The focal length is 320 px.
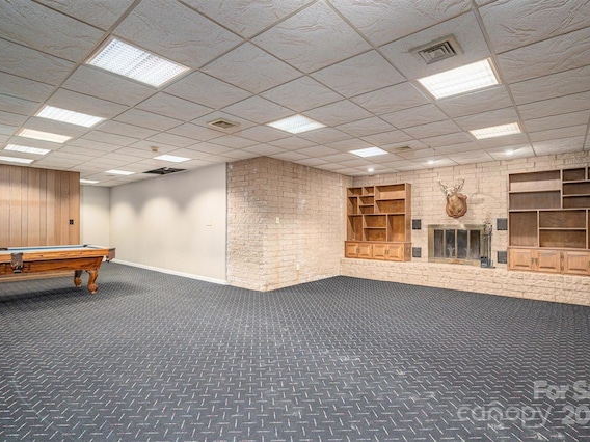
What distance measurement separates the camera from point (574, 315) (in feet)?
15.2

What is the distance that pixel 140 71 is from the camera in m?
3.04

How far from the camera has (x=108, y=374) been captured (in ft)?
9.67

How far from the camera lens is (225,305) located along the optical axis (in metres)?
5.42

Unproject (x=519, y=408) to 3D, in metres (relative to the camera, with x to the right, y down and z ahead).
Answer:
(1.67, 1.39, 2.28)

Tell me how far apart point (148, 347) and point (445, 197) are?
6.71 metres

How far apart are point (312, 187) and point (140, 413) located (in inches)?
239

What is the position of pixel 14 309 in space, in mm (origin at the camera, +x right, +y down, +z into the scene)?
(-4420, 1403, 5225)

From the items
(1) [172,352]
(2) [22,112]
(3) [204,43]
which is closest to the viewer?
(3) [204,43]

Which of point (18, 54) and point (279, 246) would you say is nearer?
point (18, 54)

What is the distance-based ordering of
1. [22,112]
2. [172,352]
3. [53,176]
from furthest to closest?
[53,176] → [22,112] → [172,352]

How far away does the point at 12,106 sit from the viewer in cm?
394

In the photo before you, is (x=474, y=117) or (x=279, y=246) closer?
(x=474, y=117)

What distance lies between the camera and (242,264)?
690cm

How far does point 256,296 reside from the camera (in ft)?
20.0

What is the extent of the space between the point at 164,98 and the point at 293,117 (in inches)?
60.8

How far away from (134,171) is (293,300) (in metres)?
5.74

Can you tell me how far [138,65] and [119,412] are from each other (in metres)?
2.85

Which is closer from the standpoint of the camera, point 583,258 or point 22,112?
point 22,112

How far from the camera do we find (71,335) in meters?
3.96

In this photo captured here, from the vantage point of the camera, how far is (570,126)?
4267 millimetres

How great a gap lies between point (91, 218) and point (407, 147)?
11082 mm

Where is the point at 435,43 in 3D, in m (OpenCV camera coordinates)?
(1.09, -1.38, 2.42)
